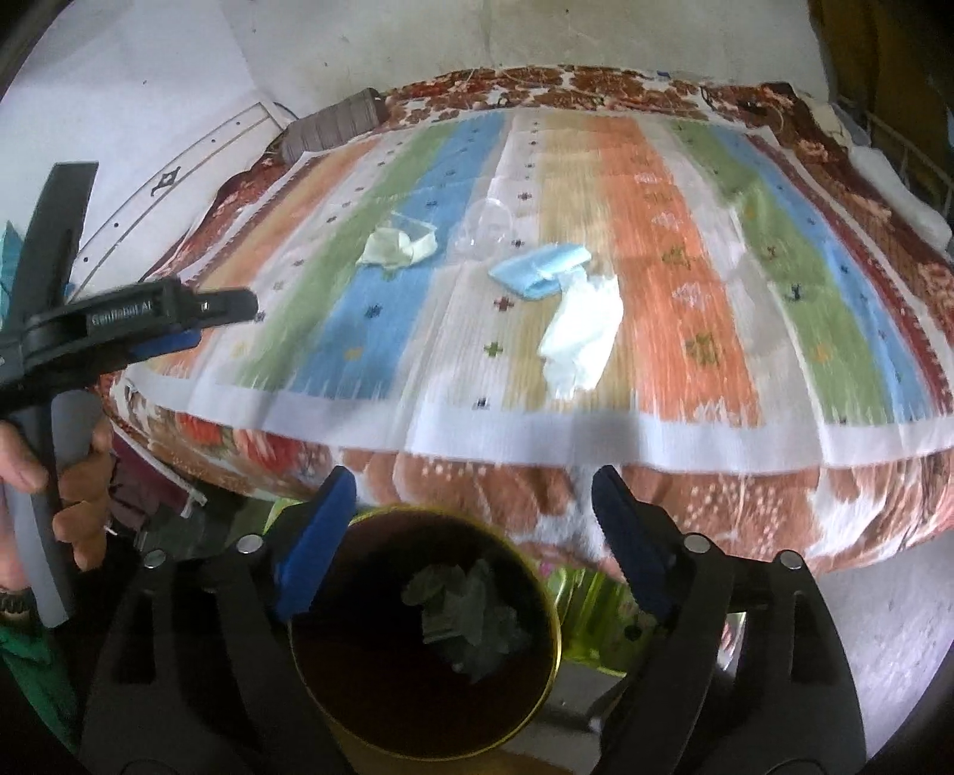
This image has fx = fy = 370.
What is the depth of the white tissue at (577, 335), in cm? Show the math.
Physical span ≈ 5.5 cm
Endpoints: (548, 326), (612, 346)
Span in the image = sqrt((612 - 548)^2 + (346 - 326)^2) = 67 px
Depth = focal length * physical span / span in the image = 370 * 5.5 / 67 = 30.4 cm
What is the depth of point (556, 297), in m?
0.344
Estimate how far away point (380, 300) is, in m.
0.394
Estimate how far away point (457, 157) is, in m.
0.615
